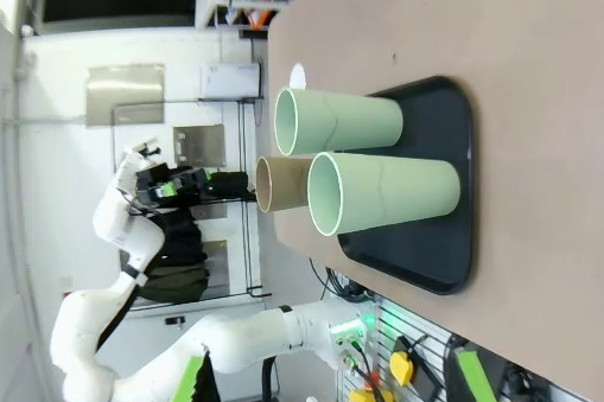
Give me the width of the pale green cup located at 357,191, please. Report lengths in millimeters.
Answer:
about 70 mm
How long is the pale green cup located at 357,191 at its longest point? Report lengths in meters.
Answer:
about 0.172 m
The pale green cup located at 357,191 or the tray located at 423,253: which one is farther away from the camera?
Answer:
the tray
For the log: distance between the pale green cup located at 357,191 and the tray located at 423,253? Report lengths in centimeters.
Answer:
about 19.0 cm
